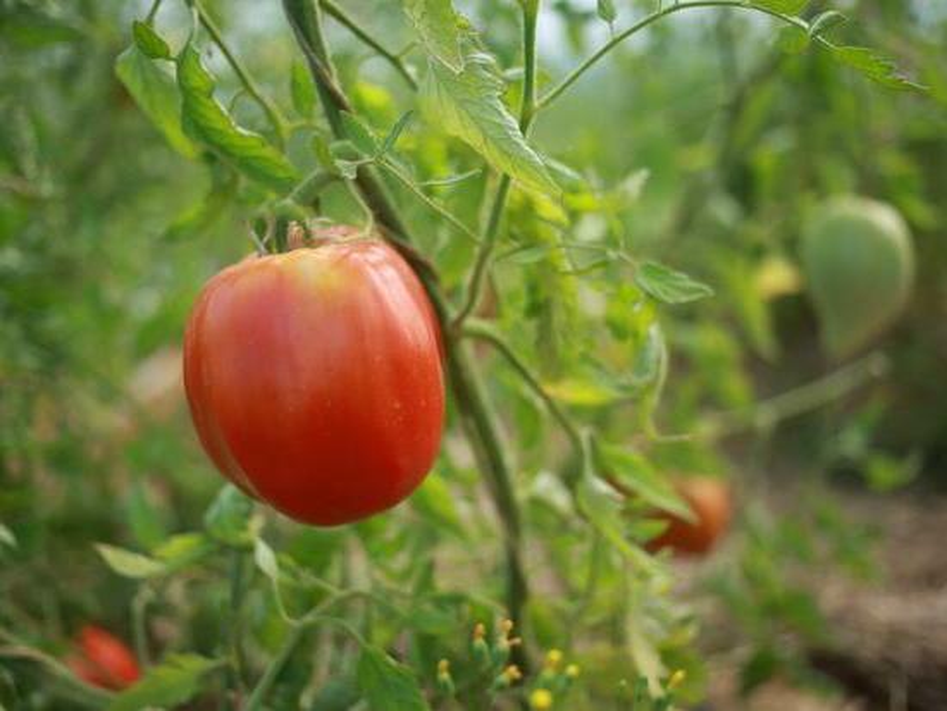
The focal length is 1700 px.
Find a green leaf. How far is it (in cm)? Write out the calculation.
Pixel: (226, 128)
Edges: (178, 57), (284, 191)
Apparent size = sqrt((284 - 178)^2 + (191 - 57)^2) = 171 px
Real size: about 5.3 cm
Depth = focal length * real size / apparent size = 1700 * 5.3 / 171 = 52.7 cm
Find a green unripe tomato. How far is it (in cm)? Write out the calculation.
Pixel: (856, 271)
Edges: (853, 352), (860, 198)
Apparent size = sqrt((860 - 853)^2 + (352 - 198)^2) = 154 px
Real size: about 8.2 cm
Depth = focal length * real size / apparent size = 1700 * 8.2 / 154 = 90.5 cm
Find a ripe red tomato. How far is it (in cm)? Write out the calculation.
Pixel: (319, 379)
Edges: (291, 252), (346, 520)
Apparent size = sqrt((346 - 291)^2 + (520 - 252)^2) = 274 px
Real size: about 8.2 cm
Depth = focal length * real size / apparent size = 1700 * 8.2 / 274 = 50.9 cm
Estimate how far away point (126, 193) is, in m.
1.021
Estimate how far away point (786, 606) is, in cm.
88.1
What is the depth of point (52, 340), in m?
0.858
